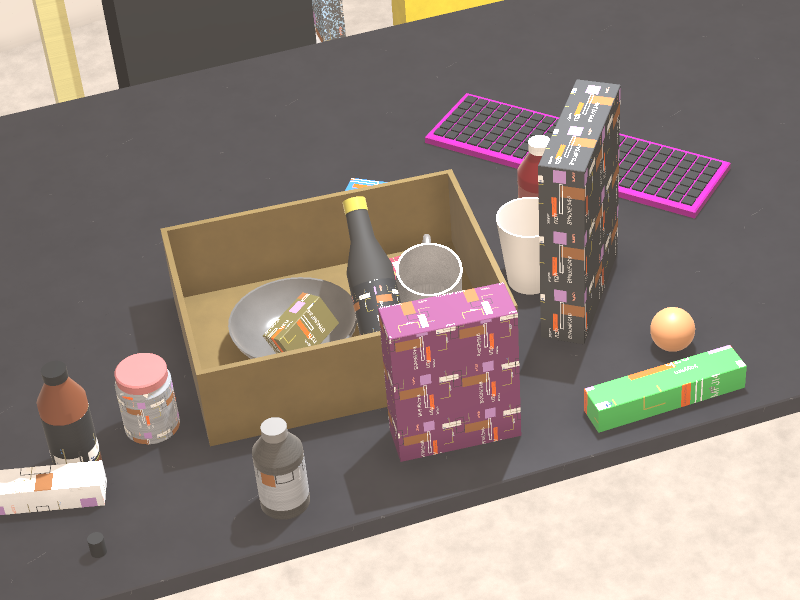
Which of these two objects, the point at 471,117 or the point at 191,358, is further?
the point at 471,117

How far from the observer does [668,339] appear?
2203mm

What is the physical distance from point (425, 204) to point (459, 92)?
1.298ft

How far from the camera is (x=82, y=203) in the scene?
8.416 feet

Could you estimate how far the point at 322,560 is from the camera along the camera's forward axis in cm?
323.0

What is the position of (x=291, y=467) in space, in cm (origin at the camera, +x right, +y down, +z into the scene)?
(-12.5, 19.3, 200.9)

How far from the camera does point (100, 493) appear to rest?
208.0 centimetres

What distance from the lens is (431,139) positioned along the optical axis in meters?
2.611

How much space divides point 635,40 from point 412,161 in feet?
1.537

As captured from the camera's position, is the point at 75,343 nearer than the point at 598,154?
No

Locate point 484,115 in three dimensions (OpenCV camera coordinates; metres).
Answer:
(0.128, -0.279, 2.641)

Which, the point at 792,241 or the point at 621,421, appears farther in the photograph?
the point at 792,241

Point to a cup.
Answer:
[521, 243]

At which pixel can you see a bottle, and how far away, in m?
(66, 417), 2.062 m

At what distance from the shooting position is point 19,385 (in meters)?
2.269

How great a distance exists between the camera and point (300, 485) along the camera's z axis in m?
2.037

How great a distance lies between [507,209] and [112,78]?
2.435 metres

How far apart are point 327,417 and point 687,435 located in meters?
0.445

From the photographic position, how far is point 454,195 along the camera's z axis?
234.7 cm
